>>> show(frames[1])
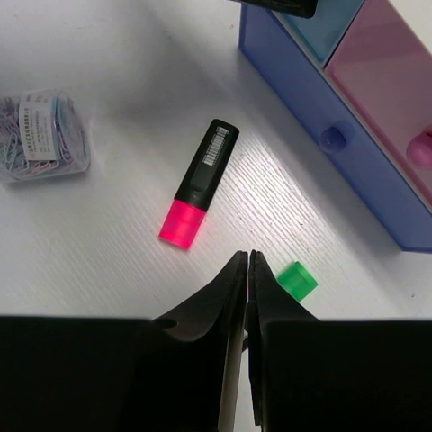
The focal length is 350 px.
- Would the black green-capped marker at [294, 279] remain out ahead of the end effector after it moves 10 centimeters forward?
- no
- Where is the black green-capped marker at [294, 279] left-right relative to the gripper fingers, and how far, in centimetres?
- From here, 3.0 centimeters right.
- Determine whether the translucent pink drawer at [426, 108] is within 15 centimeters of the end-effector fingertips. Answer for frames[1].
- yes
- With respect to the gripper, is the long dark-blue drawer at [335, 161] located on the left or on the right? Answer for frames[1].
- I'm going with right.
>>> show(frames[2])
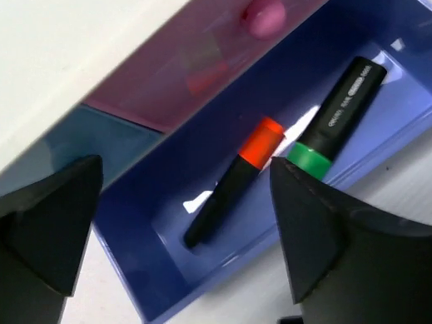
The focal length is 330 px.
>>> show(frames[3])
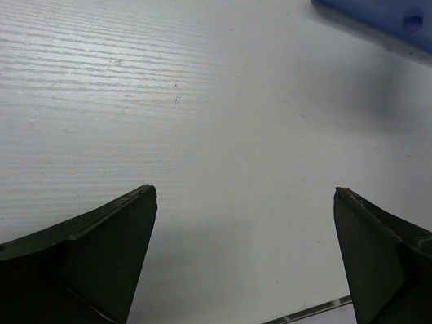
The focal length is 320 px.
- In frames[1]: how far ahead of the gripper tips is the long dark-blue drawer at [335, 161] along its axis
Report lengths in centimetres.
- About 14.3 centimeters along the axis.
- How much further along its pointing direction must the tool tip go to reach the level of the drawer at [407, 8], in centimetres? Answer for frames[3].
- That'd be 23.2 centimeters.
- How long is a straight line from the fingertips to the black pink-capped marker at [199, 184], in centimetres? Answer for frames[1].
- About 13.8 centimeters.
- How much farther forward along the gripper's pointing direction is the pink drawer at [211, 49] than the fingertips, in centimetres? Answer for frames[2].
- 3.8 centimeters or so.
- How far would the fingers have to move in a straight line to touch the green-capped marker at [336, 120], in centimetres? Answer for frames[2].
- I'd put it at 12.1 centimeters.
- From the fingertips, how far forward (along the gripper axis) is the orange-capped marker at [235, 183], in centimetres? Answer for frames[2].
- 3.7 centimeters more.
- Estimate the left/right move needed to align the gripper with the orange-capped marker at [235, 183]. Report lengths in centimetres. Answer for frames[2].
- Should be 3.4 centimeters right.
